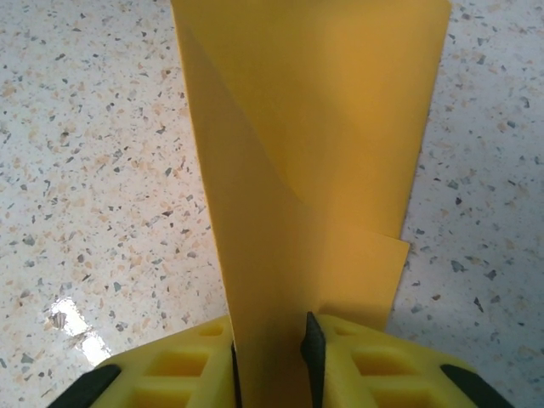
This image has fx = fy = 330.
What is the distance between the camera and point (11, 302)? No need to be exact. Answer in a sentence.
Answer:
The scene depth at point (11, 302) is 11 cm.
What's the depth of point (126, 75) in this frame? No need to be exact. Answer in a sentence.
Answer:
From where the picture was taken, point (126, 75) is about 13 cm away.
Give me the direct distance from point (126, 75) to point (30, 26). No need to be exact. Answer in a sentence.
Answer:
The segment joining point (126, 75) and point (30, 26) has a length of 5 cm.
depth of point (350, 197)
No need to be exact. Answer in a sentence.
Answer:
Measured from the camera, point (350, 197) is 11 cm away.
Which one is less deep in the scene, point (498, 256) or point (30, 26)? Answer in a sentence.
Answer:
Of point (498, 256) and point (30, 26), the lower depth value goes to point (498, 256).
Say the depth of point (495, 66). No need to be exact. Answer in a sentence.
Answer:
Seen from the camera, point (495, 66) lies at a depth of 12 cm.
